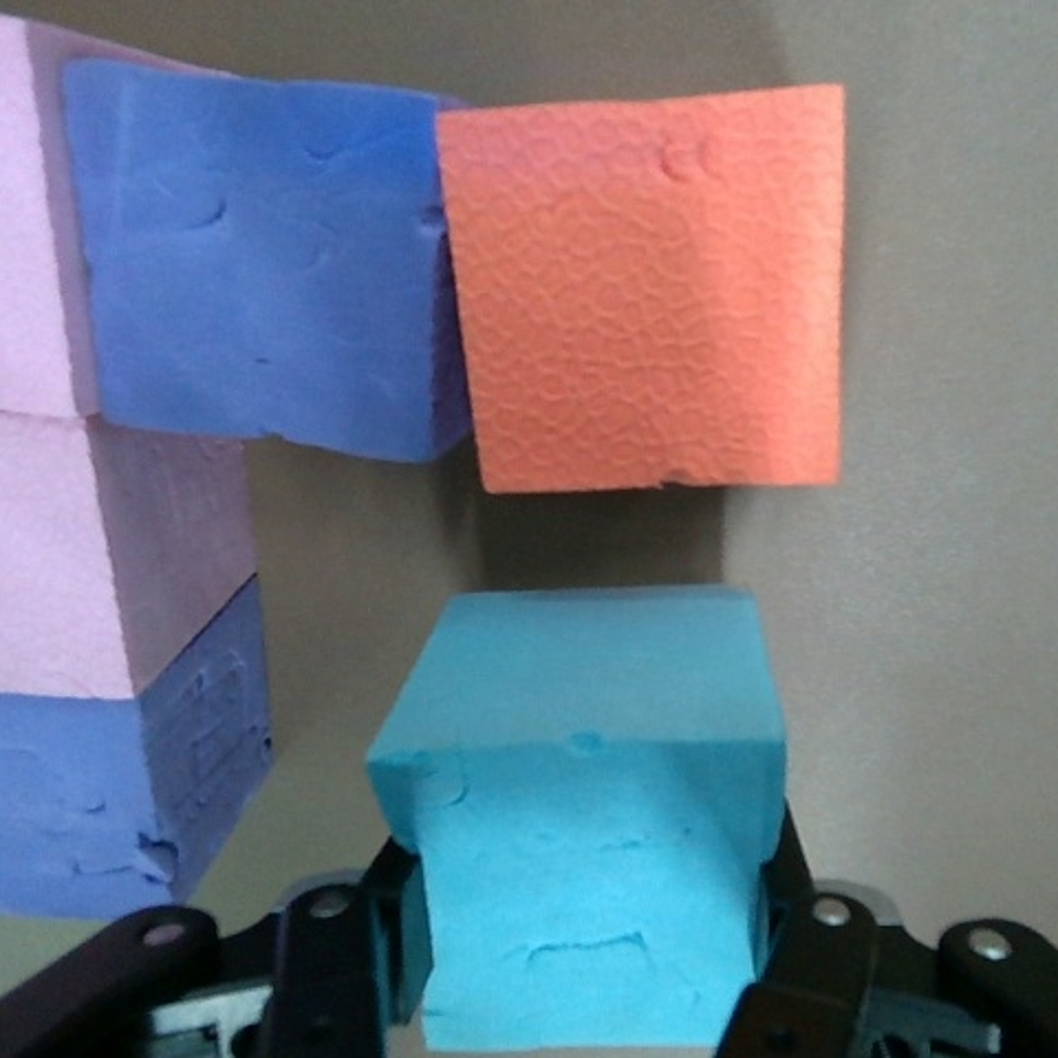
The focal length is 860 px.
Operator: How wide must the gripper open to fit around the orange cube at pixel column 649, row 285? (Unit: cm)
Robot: Best guess: 5.9 cm.
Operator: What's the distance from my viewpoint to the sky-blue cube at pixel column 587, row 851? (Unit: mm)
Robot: 127 mm from the camera.
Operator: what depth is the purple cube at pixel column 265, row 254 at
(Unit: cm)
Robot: Maybe 13.6 cm.
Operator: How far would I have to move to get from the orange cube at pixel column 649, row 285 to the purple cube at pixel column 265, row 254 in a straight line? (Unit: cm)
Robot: It comes to 6.2 cm.
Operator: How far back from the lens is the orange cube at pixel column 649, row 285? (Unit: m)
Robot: Roughly 0.129 m from the viewpoint.
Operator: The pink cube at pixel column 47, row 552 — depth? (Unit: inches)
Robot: I'd estimate 6.2 in.
